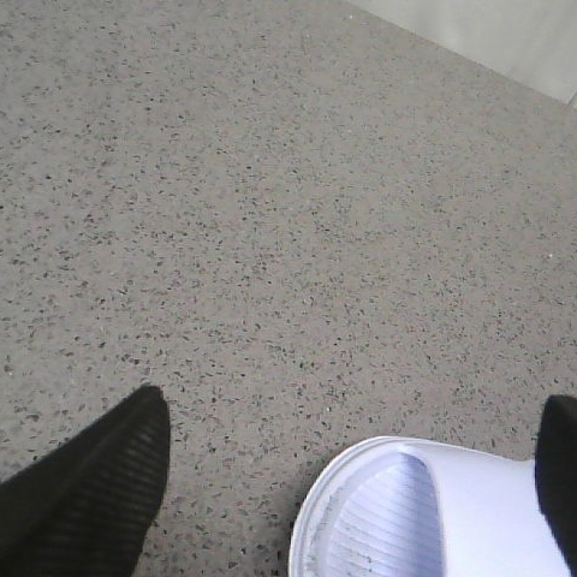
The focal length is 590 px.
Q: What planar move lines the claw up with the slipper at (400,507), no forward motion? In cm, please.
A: Right by 1.8 centimetres; down by 10.7 centimetres.
